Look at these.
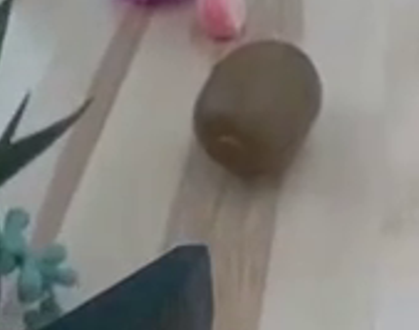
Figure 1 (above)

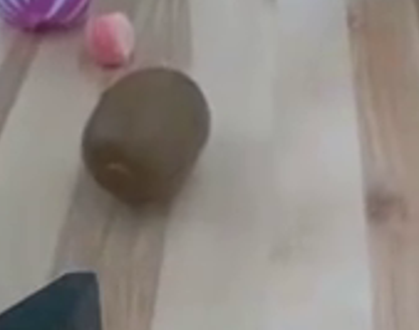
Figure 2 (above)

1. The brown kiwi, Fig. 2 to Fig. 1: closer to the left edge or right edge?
Right edge
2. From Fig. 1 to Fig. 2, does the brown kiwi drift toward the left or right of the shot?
Left
